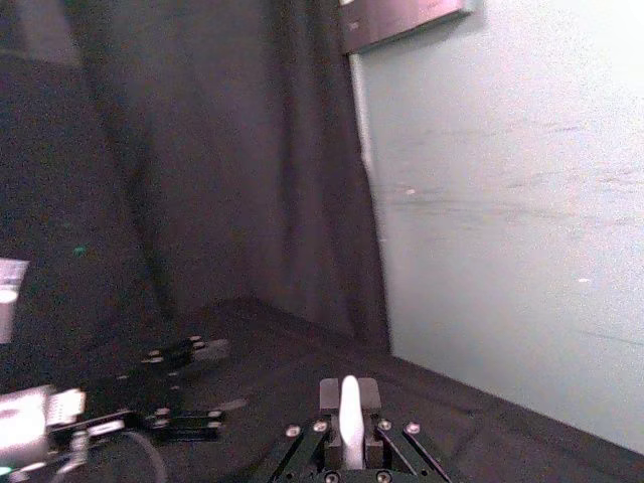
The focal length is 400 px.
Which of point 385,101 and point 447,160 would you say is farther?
point 385,101

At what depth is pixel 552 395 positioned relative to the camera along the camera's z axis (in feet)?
2.371

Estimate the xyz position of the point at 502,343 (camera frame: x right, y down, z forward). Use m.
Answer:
(0.354, 0.199, 0.770)

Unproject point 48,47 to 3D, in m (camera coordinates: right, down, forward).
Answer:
(-0.435, -0.310, 0.627)

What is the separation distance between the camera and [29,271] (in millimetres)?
653

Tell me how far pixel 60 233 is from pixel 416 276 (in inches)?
27.41

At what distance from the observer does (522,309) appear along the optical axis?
72.2 centimetres

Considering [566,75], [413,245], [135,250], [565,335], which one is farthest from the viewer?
[413,245]

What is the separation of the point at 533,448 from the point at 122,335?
0.699 metres

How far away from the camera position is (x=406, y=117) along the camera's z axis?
0.795m

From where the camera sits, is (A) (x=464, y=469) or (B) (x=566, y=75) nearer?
(A) (x=464, y=469)

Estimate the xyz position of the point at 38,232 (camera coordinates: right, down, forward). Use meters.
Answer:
(-0.469, -0.015, 0.651)

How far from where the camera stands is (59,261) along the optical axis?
674mm

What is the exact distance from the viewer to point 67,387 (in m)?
0.618

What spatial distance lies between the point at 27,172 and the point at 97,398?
0.478 m

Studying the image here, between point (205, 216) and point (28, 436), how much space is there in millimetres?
559

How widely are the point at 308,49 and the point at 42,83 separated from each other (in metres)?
0.479

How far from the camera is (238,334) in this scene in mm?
703

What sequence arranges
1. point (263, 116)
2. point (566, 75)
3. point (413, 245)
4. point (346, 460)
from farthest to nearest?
point (413, 245), point (263, 116), point (566, 75), point (346, 460)

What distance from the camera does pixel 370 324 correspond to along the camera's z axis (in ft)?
3.113

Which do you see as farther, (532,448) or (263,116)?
(263,116)

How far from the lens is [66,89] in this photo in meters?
0.646

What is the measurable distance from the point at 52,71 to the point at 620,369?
1029 millimetres
